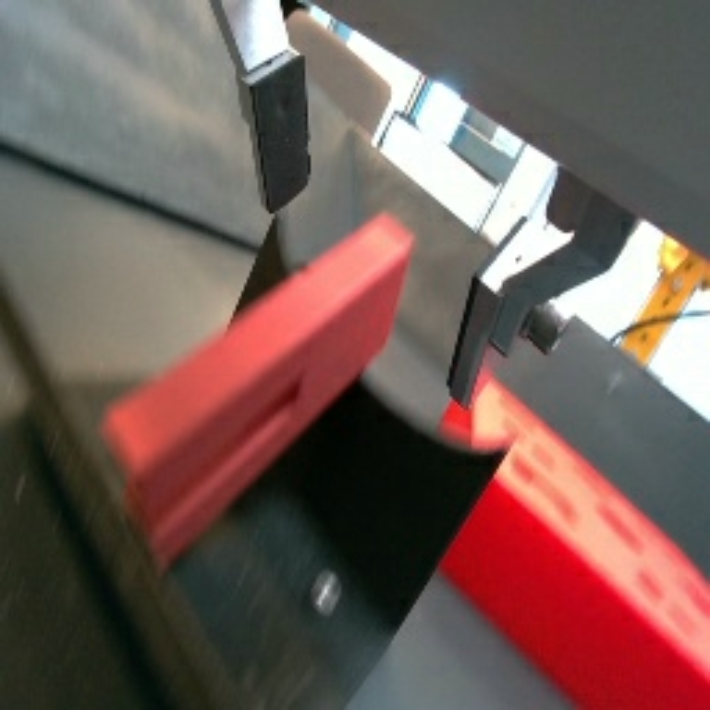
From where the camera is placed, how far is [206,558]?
131mm

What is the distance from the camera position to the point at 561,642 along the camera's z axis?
0.210 m

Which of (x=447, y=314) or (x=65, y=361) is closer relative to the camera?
(x=65, y=361)

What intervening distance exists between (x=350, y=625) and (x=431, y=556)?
0.109 ft

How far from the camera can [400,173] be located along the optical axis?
646 mm

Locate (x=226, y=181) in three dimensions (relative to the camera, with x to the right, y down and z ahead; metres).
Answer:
(-0.114, -0.122, 0.406)

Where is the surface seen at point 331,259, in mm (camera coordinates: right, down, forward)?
(-5, -22, 134)

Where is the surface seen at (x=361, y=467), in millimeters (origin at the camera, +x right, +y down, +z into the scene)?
(6, 32, 166)

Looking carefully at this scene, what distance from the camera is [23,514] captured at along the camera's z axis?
115 millimetres

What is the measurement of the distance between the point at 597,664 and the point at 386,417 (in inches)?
5.88

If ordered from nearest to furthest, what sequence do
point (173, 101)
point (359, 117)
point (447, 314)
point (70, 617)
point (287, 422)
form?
point (70, 617) → point (287, 422) → point (173, 101) → point (447, 314) → point (359, 117)

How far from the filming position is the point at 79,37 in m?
0.294

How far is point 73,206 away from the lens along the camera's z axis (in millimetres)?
261

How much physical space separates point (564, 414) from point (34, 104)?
54.8cm

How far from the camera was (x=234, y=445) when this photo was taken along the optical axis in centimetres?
12.3

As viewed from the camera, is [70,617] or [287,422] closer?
[70,617]

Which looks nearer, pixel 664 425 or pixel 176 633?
pixel 176 633

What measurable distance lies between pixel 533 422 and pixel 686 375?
183.2 cm

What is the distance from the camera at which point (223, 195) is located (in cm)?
40.0

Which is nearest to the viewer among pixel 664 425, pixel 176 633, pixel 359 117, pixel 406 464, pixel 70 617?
pixel 176 633

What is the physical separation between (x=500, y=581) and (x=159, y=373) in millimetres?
181

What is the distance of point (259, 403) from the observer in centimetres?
11.5
